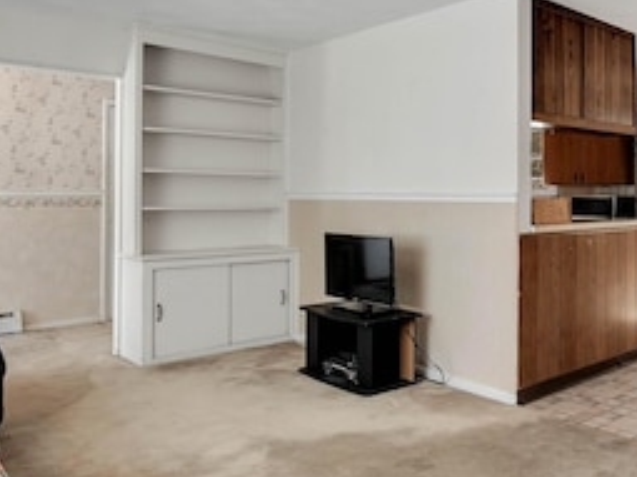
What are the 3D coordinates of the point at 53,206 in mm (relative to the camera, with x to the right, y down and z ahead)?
(-2327, -342, 6936)

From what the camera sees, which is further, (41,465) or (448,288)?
(448,288)

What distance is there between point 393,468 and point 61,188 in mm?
4959

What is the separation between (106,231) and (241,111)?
80.3 inches

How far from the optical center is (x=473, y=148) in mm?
4074

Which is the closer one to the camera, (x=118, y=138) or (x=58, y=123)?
(x=118, y=138)

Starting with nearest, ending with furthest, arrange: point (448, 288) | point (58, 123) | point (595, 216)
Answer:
1. point (448, 288)
2. point (595, 216)
3. point (58, 123)

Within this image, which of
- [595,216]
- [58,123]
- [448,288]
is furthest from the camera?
[58,123]

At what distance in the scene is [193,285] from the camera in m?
5.42

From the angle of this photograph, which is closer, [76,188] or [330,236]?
[330,236]

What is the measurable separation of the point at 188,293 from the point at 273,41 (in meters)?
2.08

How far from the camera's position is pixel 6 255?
22.2ft

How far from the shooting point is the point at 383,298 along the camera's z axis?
4364 millimetres

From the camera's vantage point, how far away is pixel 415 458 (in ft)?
10.4

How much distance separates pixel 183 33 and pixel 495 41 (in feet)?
8.42

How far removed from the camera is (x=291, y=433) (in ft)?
11.9

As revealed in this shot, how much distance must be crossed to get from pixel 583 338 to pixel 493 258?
2.91 ft

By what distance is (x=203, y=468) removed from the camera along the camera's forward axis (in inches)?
129

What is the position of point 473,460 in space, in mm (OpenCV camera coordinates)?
(737, 1019, 3087)

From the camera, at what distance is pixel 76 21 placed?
5.09 m

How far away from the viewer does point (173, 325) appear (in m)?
5.34

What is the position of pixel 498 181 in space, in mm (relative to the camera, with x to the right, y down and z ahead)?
(1107, -348, 3905)

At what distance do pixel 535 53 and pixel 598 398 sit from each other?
2.15 metres
